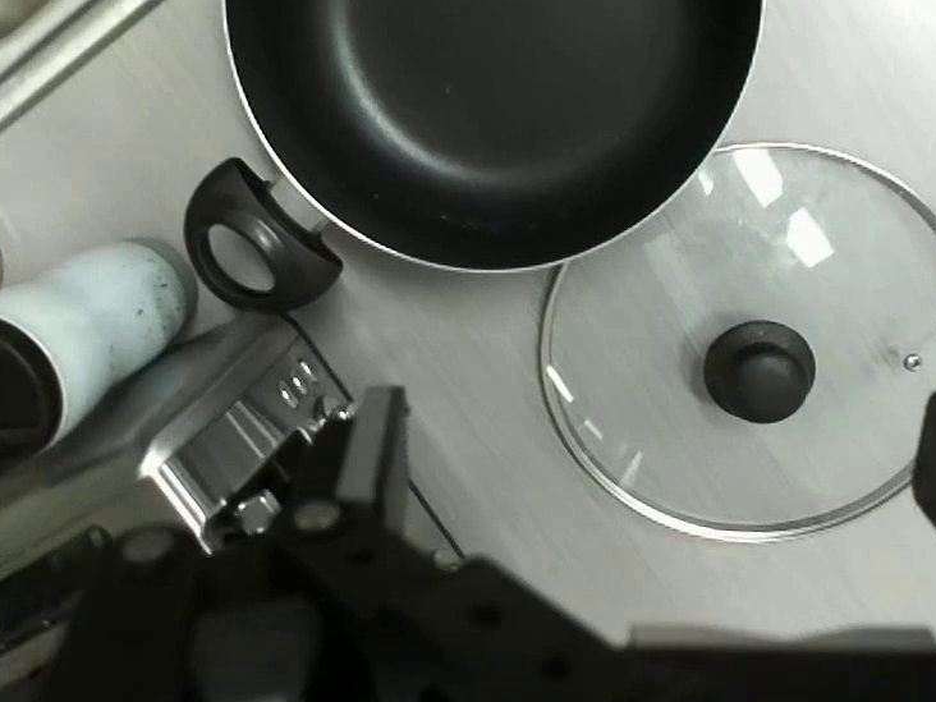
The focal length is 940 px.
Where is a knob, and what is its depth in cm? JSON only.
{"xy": [758, 371], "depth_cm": 51.8}
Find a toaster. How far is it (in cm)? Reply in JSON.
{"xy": [175, 427], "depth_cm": 48.1}
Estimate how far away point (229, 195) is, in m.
0.490
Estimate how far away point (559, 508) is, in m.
0.619
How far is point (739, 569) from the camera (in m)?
0.612
